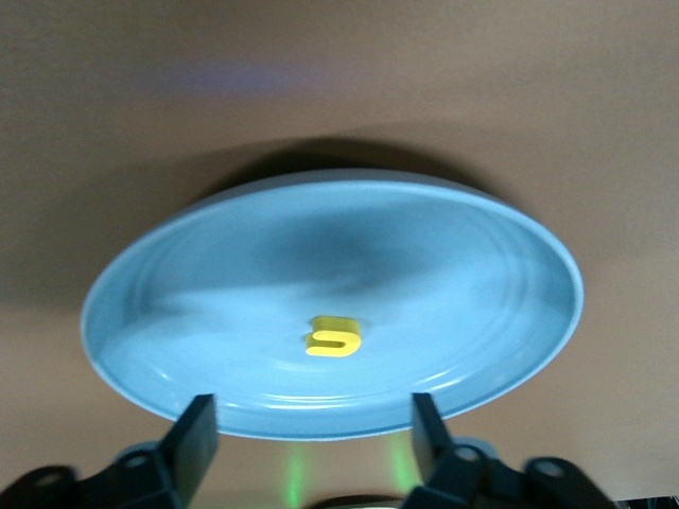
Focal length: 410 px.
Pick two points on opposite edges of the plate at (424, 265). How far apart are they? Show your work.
Actual size ≈ 17.4 cm
Opposite edges: (81, 331), (581, 279)
Size in the image = √((581 − 81)² + (331 − 279)²) = 503 px
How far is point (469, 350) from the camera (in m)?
0.21
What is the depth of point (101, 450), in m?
0.32
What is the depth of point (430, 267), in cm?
16.6
